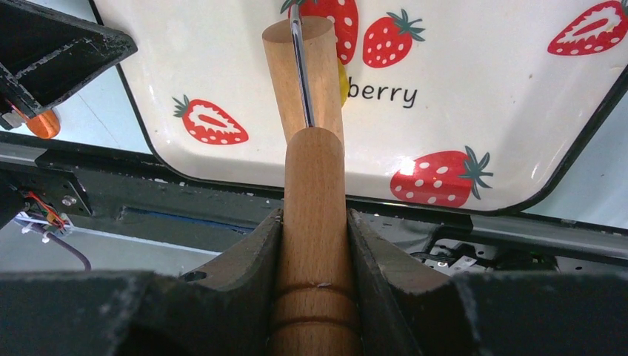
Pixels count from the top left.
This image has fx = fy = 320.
Q1. What's the distance to the strawberry-print tray seen at (482,90) from the camera position? A rough figure will do.
A1. I'd estimate 23 cm.

Q2. distance camera the wooden roller seen at (300,67)
A rough figure will do.
A2. I'd say 16 cm.

Q3. Camera-to-pixel (199,125) range? A rough figure will do.
A3. It's 29 cm away.

Q4. Am I right that pixel (175,96) is closer to the camera than pixel (235,180), or not? (yes/no)
A4. yes

Q5. I need to know: is pixel (577,196) over 52 cm from the camera? (yes/no)
A5. no

Q6. From the camera, how far is pixel (301,336)? A rough figure will do.
A6. Its depth is about 9 cm.

